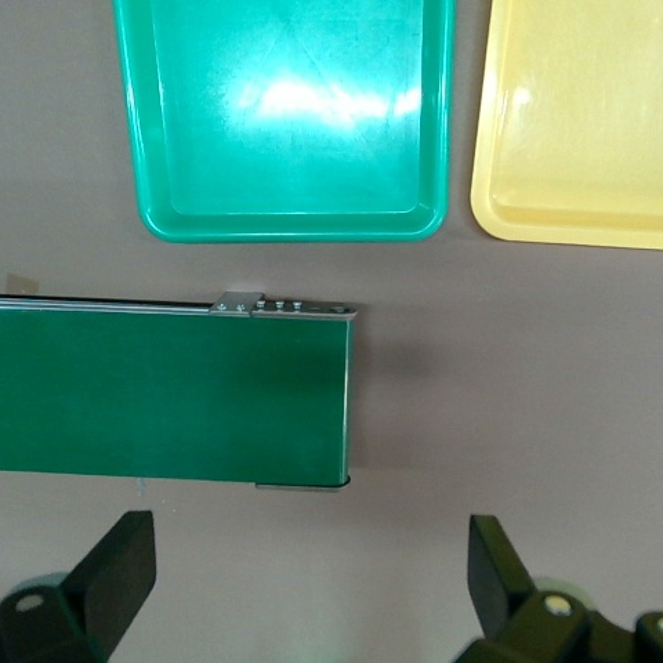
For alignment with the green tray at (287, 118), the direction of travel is left.
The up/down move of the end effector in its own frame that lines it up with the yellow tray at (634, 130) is 19.2 cm up.
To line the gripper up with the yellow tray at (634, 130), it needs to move 24.3 cm right.
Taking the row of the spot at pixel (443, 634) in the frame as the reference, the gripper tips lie above it.
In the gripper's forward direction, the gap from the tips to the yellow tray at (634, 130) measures 28.8 cm.
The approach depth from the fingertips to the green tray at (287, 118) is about 29.6 cm.
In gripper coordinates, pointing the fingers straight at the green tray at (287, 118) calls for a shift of 3.8 cm left and 20.3 cm up.
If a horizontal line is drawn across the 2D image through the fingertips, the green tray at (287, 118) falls above it.
